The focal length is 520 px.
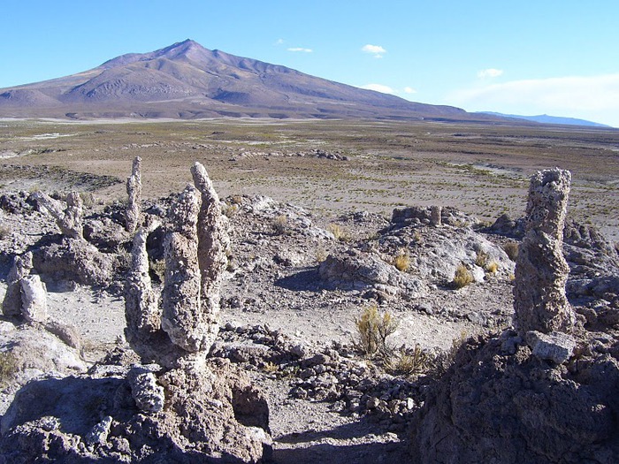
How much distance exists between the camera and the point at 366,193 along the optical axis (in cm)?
3023

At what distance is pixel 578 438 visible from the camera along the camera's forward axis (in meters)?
3.40

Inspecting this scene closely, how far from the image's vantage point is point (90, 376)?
5.01 m

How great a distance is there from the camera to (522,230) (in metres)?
16.6

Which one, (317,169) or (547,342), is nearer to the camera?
(547,342)

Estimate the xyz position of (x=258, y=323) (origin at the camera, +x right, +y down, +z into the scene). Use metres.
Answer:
(-0.88, 1.58, 9.07)

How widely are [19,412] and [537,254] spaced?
4485 millimetres

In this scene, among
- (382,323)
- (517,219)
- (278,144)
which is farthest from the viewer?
(278,144)

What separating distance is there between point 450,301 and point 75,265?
7.50 metres

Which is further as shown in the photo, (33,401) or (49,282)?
(49,282)

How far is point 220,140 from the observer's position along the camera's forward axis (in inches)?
2608

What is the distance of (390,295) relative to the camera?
34.1ft

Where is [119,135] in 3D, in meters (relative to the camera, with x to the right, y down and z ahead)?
(-24.93, -12.67, 68.81)

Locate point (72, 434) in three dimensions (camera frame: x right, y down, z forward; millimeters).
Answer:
(-1791, 1527, 3949)

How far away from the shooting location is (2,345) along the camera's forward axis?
6.01 metres

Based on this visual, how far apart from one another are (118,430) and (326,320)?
5.60 m

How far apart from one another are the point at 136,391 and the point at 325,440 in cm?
192

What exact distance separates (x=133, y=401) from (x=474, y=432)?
2644mm

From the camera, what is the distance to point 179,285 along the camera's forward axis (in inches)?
179

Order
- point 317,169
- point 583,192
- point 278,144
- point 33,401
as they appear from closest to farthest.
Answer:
point 33,401
point 583,192
point 317,169
point 278,144

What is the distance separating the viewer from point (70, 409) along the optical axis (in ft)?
13.9

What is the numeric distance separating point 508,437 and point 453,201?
26.2 m

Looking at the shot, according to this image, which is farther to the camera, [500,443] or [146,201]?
[146,201]
